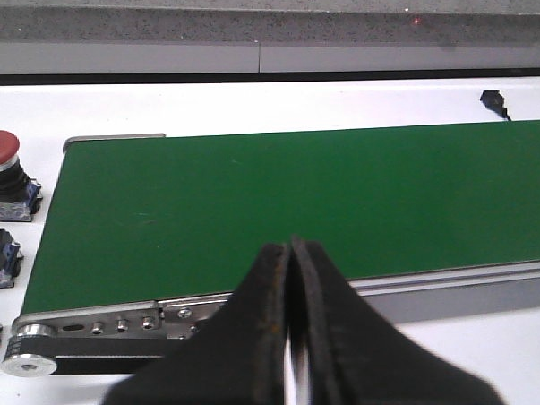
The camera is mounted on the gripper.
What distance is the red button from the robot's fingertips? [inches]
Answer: 12.6
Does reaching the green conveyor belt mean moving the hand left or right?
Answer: left
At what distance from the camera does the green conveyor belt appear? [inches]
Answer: 12.3
